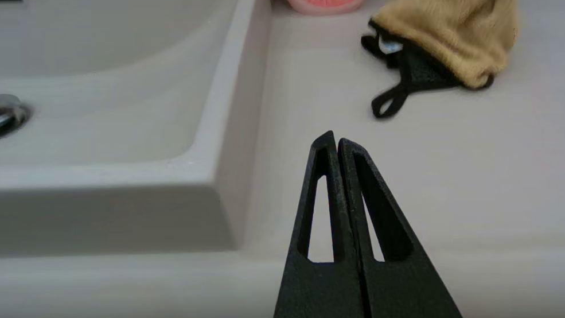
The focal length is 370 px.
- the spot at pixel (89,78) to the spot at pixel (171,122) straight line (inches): 7.0
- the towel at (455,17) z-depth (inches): 11.6
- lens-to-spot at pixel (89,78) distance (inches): 17.8
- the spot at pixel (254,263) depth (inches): 8.1
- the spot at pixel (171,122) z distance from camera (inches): 13.5
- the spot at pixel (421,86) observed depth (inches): 12.1
